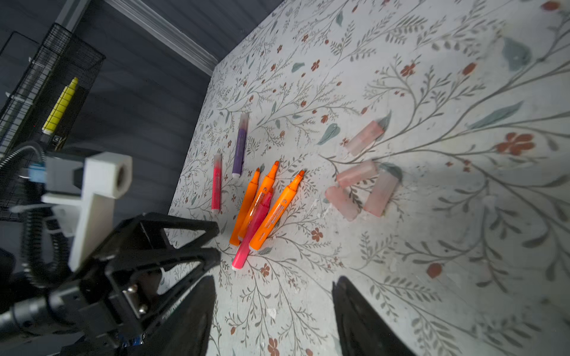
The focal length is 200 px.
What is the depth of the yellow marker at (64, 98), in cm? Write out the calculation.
Physical span ≈ 12.3 cm
Opposite edges: (45, 133), (76, 77)
Span in the image = √((76 − 45)² + (133 − 77)²) = 64 px
Depth = focal length × physical span ÷ span in the image = 200 × 12.3 ÷ 64 = 38.4 cm
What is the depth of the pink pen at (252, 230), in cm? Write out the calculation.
Physical span ≈ 12.1 cm
Opposite edges: (234, 270), (272, 188)
Span in the image = √((272 − 234)² + (270 − 188)²) = 90 px
Depth = focal length × physical span ÷ span in the image = 200 × 12.1 ÷ 90 = 26.9 cm
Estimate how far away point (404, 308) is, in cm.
14.5
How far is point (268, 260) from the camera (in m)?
0.256
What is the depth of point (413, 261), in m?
0.149
